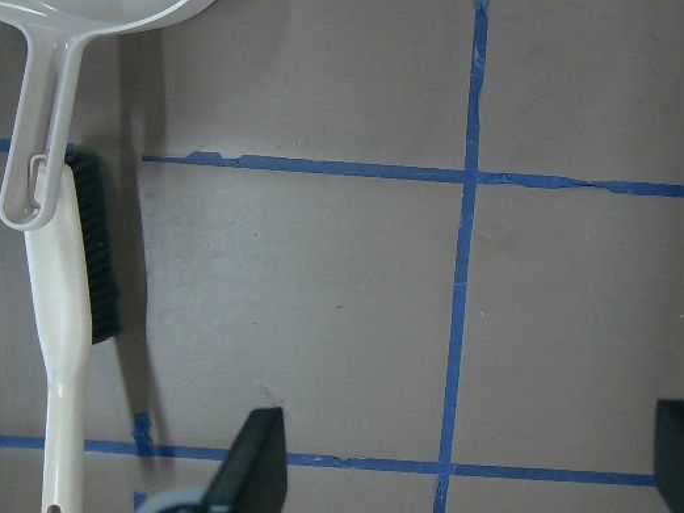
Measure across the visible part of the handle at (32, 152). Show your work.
True size ≈ 12.8 cm
Edges: (18, 228), (57, 30)
Apparent size = sqrt((57 - 18)^2 + (228 - 30)^2) = 202 px
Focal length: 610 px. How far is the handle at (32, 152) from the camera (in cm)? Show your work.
Depth = focal length * true size / apparent size = 610 * 12.8 / 202 = 38.7 cm
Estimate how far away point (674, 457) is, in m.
0.134
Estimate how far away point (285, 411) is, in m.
0.490
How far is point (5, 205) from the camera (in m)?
0.371
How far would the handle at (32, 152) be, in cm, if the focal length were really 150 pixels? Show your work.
Depth = focal length * true size / apparent size = 150 * 12.8 / 202 = 9.5 cm
